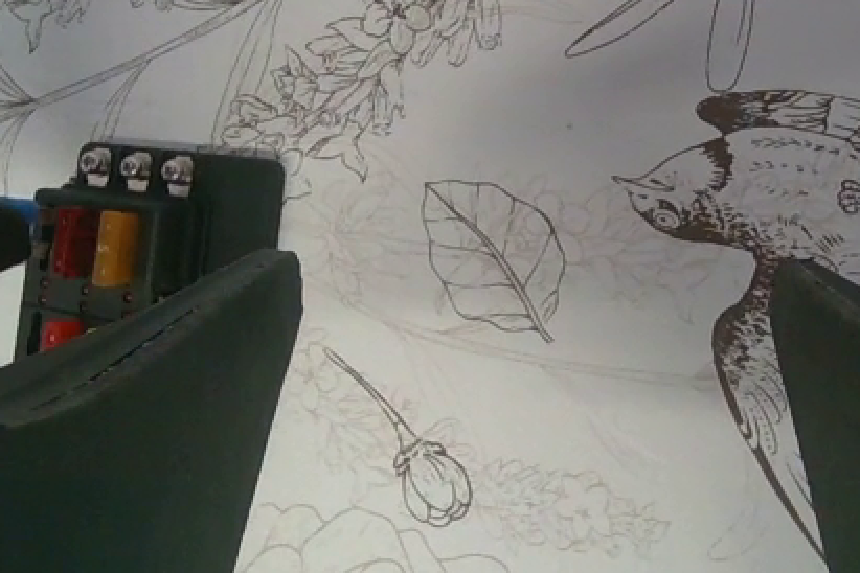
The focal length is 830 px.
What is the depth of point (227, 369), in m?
0.115
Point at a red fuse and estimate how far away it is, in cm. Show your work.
Location: (76, 224)
Edges: (75, 208), (75, 277)
Size in the image = 277 − 208 = 69 px
True size ≈ 1.8 cm
Depth = focal length × true size / size in the image = 830 × 1.8 / 69 = 21.7 cm
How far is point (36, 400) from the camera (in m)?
0.079
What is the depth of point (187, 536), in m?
0.104
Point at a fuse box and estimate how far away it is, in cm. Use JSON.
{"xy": [147, 218], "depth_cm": 21.3}
